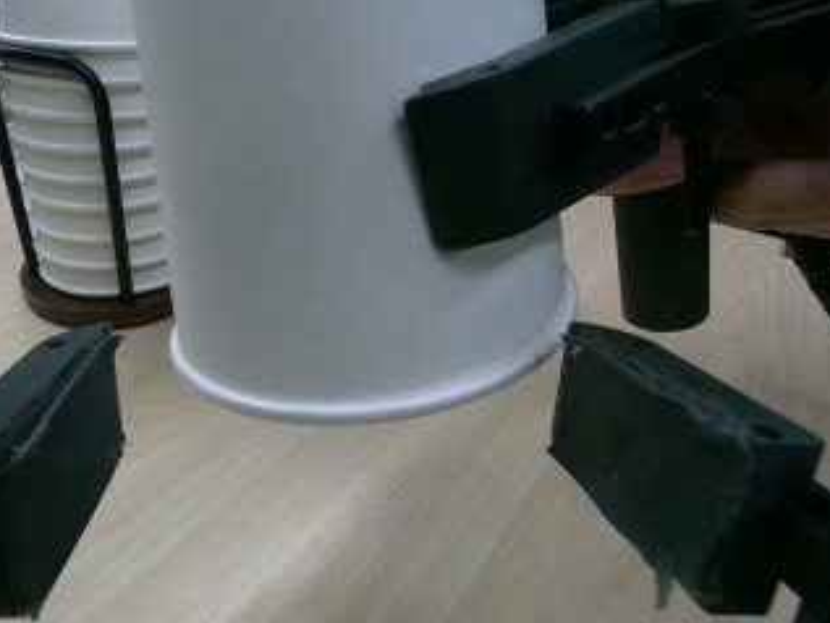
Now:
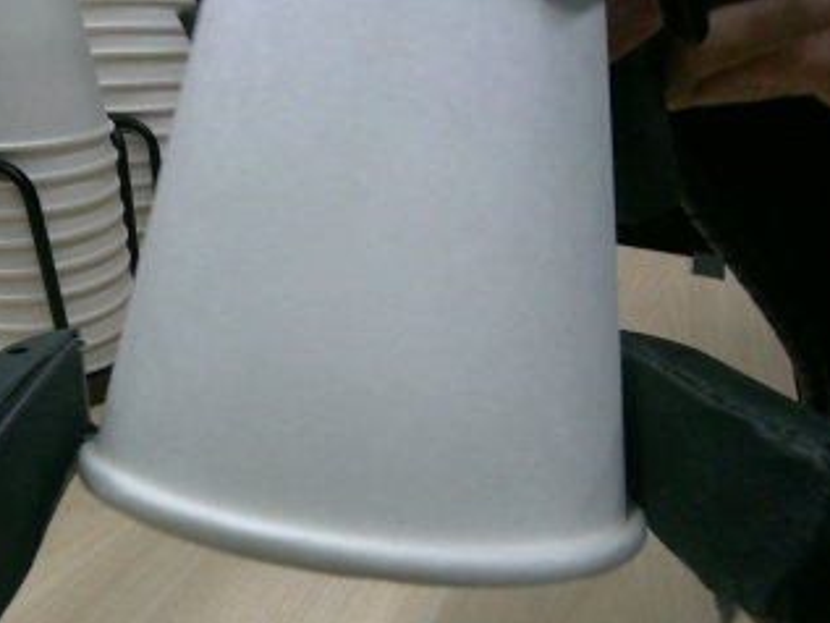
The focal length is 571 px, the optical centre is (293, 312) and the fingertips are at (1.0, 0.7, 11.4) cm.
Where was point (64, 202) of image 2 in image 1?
[133, 111]
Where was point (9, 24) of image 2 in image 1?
out of view
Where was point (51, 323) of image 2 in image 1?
[110, 236]
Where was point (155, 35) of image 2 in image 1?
out of view
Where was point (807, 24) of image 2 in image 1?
out of view
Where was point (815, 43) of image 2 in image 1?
out of view
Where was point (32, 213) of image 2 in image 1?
[101, 119]
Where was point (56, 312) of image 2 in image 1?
[116, 227]
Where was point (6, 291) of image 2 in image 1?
[69, 199]
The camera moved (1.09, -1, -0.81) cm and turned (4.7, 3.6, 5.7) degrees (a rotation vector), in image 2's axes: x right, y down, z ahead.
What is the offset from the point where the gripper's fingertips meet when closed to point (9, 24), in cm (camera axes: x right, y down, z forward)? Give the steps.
Match in image 1: out of view, so can't triangulate
Depth by eye ≈ 22.5 cm
Right of the camera ≈ -11.3 cm
Down from the camera ≈ -11.5 cm
Offset = (right, down, depth) − fingertips = (-11.3, -11.5, 22.5) − (1.0, 0.7, 11.4) = (-12.3, -12.2, 11.1) cm
Between the fingers? no
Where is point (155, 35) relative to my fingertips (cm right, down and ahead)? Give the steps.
Match in image 1: out of view, so can't triangulate
Depth by eye ≈ 29.9 cm
Right of the camera = (x − centre x) × depth ÷ focal length = (155 − 293) × 29.9 ÷ 571 = -7.2 cm
Down from the camera = (y − centre y) × depth ÷ focal length = (35 − 312) × 29.9 ÷ 571 = -14.5 cm
Offset = (right, down, depth) − fingertips = (-7.2, -14.5, 29.9) − (1.0, 0.7, 11.4) = (-8.2, -15.2, 18.5) cm
Between the fingers? no
